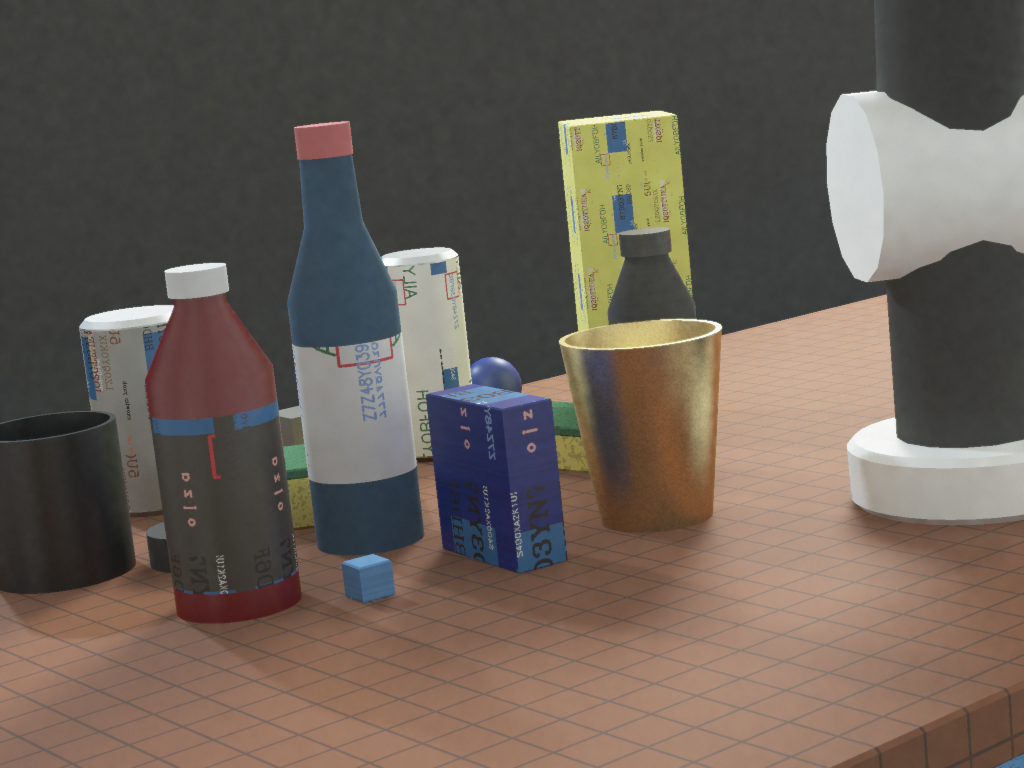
how far is it the block at pixel (368, 578) to the bottle at pixel (349, 363)
Report lengths in m.

I'd say 0.131 meters.

Estimate depth: the bottle at pixel (349, 363). Report lengths in m.

I'd estimate 1.064 meters.

the cup at pixel (648, 419) or the spot at (715, 274) nearer to camera

The cup at pixel (648, 419) is in front.

Looking at this photo, what's the depth of the block at pixel (368, 578)? Report lengths in m.

About 0.990 meters from the camera.

Tell me the distance from the camera to the spot at (657, 399). Report lengths in m.

1.045 meters, roughly.

Answer this for the image: the spot at (492, 509) closer to the camera than the spot at (189, 235)? Reply YES or NO.

YES

Taking depth into account, what's the distance between the spot at (358, 420) and the spot at (435, 383)? Report lengths in m.

They're about 0.215 meters apart.

